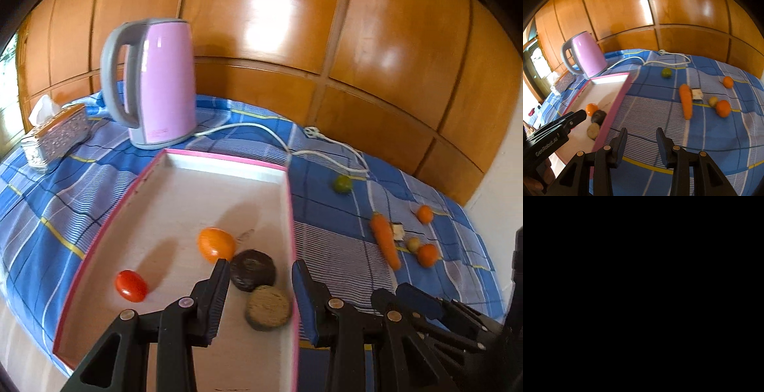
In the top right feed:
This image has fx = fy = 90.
Prompt: What depth does the camera see the small yellowish fruit seen at x=713, y=101 at? [cm]
Response: 16.7 cm

Prompt: depth of the carrot seen at x=686, y=102
[cm]
Response: 18.2 cm

Prompt: Please report the distance between the lens and the small pale block seen at x=697, y=94. [cm]
Response: 18.3 cm

Prompt: Find the distance between the spot at pixel x=567, y=97 and the camera. [cm]
Response: 37.3 cm

Prompt: Do you think the green fruit seen at x=666, y=72 or the blue checked cloth seen at x=711, y=136 is closer to the camera?
Response: the blue checked cloth

Prompt: Between the spot at pixel x=602, y=84 and the spot at pixel x=673, y=52, which is further from where the shot was taken?
Response: the spot at pixel x=673, y=52

